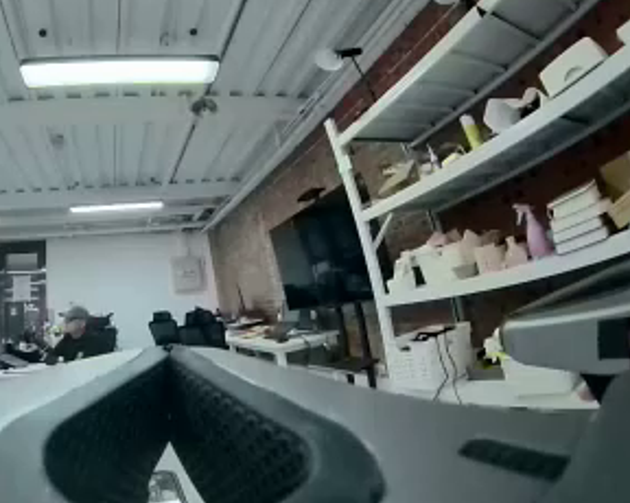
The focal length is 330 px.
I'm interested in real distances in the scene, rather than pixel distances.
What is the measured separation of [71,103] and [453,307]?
3174 millimetres

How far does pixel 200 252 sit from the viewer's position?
571.4 centimetres

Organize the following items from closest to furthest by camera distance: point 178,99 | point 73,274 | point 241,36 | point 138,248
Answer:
1. point 241,36
2. point 178,99
3. point 73,274
4. point 138,248

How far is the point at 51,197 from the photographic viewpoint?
3.349 m

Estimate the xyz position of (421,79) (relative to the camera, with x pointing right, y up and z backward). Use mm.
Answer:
(520, 730, -1453)

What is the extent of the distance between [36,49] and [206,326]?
3039mm

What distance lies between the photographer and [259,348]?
2907 millimetres

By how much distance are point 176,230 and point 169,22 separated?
14.258 ft

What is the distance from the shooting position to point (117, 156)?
3.129 m

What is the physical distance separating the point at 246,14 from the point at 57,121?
1.710 m

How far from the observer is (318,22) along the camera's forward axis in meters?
2.245

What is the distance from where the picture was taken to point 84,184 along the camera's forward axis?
3513mm

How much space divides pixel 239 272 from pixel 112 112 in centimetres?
322.0

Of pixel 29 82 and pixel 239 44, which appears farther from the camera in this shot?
pixel 239 44

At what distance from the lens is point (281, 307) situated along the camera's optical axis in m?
3.997

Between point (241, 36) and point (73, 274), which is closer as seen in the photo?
point (241, 36)

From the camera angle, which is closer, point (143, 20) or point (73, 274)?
point (143, 20)

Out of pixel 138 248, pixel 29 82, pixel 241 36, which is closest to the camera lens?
pixel 29 82

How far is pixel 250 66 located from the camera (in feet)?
8.161

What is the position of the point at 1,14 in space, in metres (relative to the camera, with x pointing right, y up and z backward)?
(-1.688, 1.392, -0.994)

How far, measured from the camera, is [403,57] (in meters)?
2.189

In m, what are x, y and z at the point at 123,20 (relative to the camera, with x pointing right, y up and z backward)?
(-1.087, 1.470, -1.515)

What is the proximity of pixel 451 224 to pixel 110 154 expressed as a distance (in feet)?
10.730
